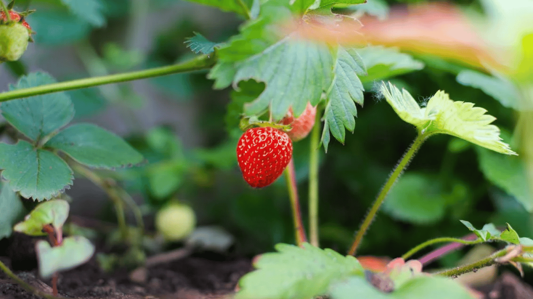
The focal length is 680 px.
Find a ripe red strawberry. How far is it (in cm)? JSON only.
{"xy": [263, 155], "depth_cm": 26.7}
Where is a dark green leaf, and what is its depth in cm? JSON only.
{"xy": [343, 94], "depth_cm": 25.9}
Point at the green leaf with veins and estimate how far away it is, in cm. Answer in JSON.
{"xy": [447, 118], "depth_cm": 25.4}
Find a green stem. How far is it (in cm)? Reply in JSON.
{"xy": [314, 181], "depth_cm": 33.8}
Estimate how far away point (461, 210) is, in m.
0.41
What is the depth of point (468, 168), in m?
0.45
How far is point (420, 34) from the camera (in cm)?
33.1
